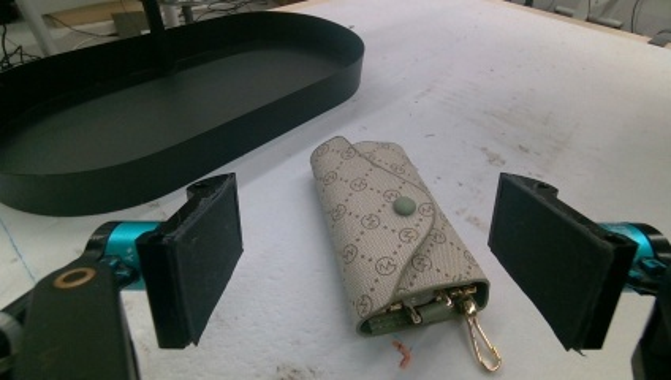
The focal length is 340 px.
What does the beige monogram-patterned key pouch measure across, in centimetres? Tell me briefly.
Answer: Maybe 5.4 centimetres.
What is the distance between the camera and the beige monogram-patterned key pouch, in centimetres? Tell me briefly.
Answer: Somewhere near 13.7 centimetres.
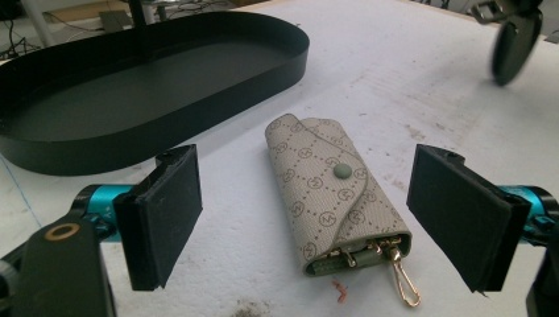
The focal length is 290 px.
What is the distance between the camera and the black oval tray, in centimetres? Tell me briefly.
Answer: Somewhere near 25.5 centimetres.
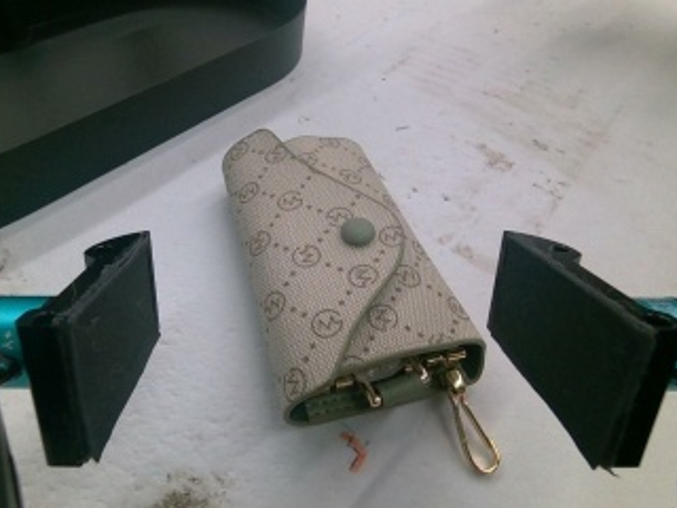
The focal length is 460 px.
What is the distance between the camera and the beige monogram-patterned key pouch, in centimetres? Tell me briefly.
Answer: Somewhere near 12.1 centimetres.
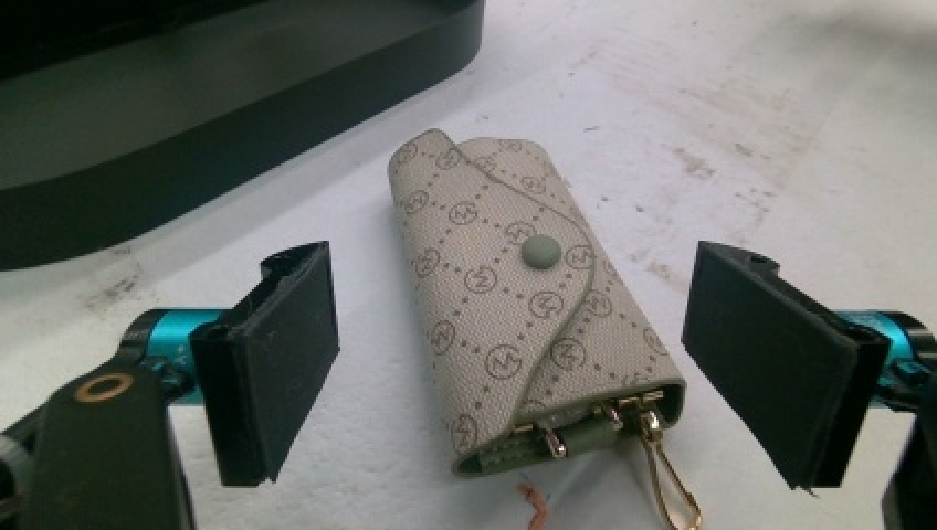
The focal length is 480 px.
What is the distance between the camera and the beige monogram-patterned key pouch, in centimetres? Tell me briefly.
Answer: Somewhere near 11.1 centimetres.
